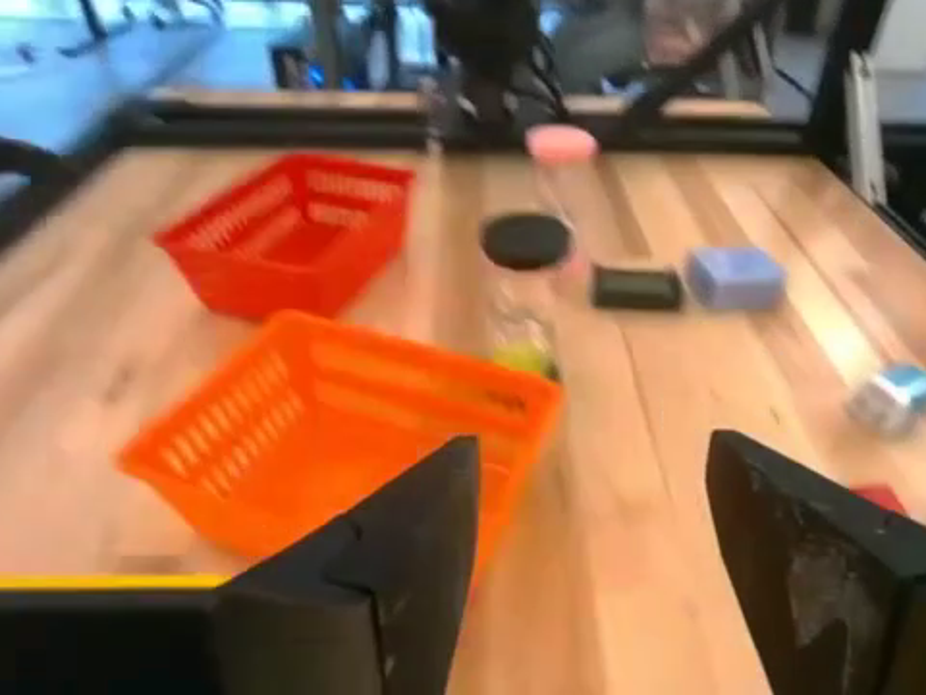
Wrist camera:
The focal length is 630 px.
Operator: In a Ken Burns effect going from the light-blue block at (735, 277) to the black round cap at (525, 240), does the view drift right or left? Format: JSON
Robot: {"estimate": "left"}
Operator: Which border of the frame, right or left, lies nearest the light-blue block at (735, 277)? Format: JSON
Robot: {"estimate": "right"}
